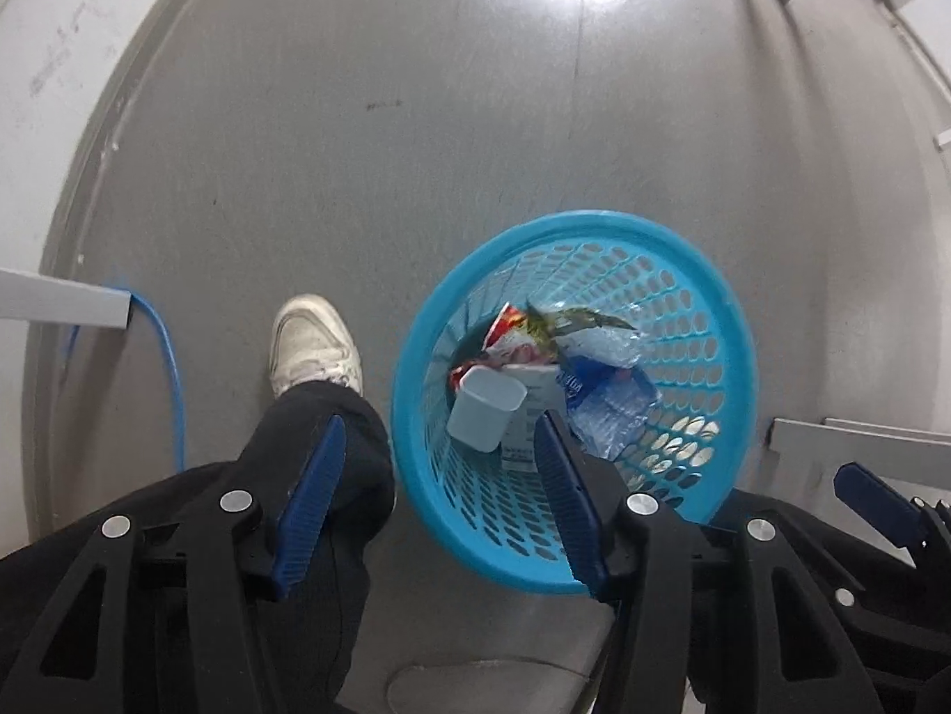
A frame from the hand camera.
Q1. How far should the jaws open to grab the white plastic cup near column 488, row 396? [cm] Number only.
A1. 5.7

